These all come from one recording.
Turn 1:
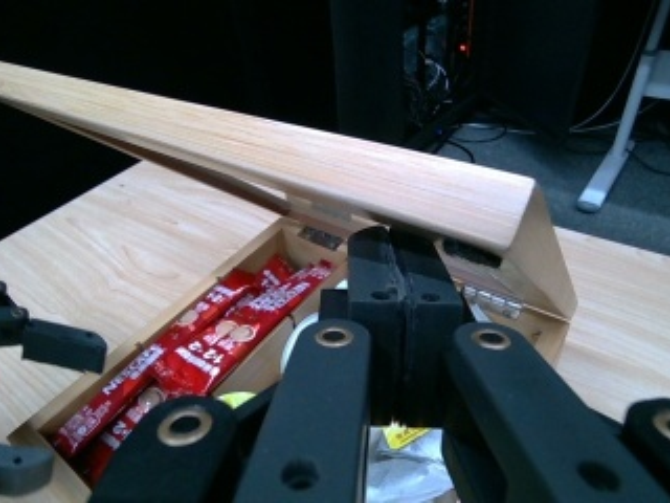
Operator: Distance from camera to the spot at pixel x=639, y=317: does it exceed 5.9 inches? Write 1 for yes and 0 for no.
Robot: 1
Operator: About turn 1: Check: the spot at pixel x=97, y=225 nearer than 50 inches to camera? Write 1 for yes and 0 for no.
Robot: 1
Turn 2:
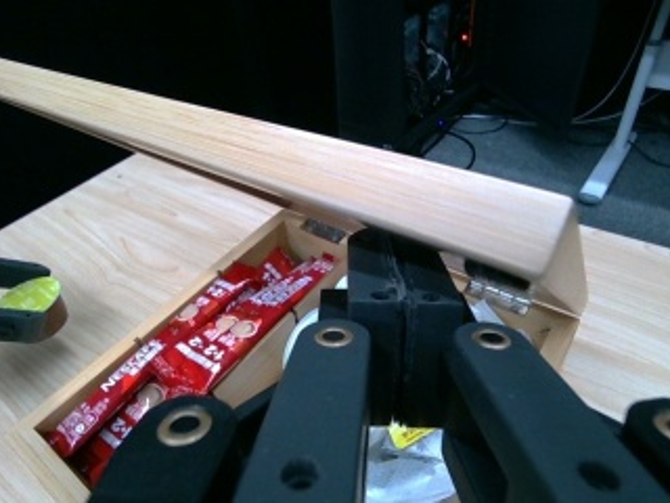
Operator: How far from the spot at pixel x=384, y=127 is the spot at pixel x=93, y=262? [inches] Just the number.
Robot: 52.0
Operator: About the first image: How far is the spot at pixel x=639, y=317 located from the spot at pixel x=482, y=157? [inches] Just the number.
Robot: 60.5
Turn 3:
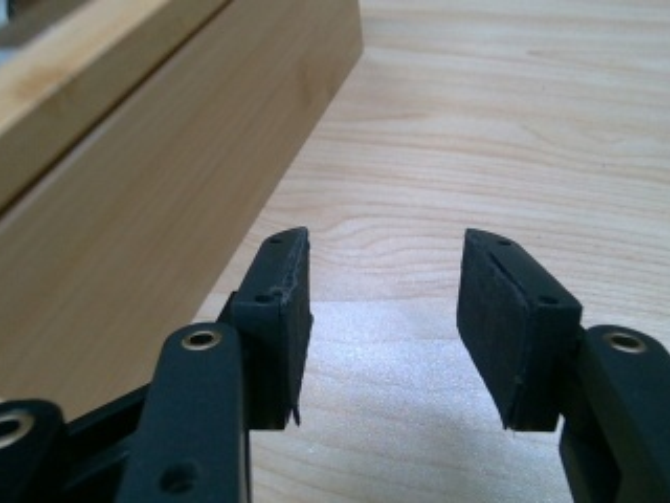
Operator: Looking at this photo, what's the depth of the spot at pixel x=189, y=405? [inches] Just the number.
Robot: 2.3
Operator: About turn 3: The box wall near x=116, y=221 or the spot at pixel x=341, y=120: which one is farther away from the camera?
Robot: spot at pixel x=341, y=120
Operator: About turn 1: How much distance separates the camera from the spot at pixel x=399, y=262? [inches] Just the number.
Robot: 3.7
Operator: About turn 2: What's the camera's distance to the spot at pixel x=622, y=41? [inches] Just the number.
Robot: 63.7
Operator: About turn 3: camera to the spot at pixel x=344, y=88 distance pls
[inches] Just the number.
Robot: 9.4
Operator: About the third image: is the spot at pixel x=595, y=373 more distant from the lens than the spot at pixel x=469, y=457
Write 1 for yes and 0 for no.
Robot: 0
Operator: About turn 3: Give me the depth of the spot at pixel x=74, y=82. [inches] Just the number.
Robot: 4.1
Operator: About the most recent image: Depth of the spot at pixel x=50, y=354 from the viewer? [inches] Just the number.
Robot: 4.5
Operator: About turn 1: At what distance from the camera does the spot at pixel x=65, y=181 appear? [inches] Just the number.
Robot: 45.3
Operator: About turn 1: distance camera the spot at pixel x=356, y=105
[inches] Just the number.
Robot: 62.0
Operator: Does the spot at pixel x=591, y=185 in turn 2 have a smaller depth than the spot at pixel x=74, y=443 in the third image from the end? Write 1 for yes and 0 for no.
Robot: 0
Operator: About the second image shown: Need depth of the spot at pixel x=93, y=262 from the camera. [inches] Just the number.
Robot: 18.6
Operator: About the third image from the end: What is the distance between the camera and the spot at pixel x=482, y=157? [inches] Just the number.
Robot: 70.1
